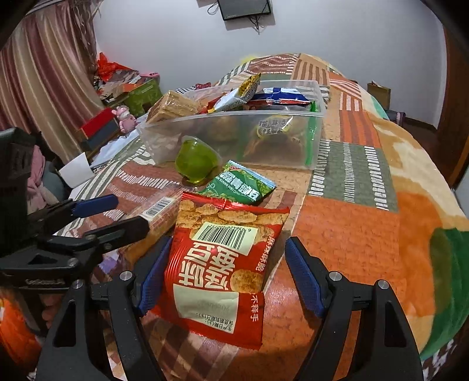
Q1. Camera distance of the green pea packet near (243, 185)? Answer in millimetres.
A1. Roughly 171 mm.

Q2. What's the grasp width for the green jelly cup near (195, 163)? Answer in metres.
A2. Roughly 0.046 m.

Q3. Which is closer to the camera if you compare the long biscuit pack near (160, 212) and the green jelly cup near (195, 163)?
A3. The long biscuit pack.

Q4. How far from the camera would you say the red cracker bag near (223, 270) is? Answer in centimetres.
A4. Roughly 9.1 cm.

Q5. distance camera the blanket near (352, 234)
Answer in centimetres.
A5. Roughly 12.0 cm.

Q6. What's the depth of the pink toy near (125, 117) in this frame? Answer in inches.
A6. Roughly 37.1 in.

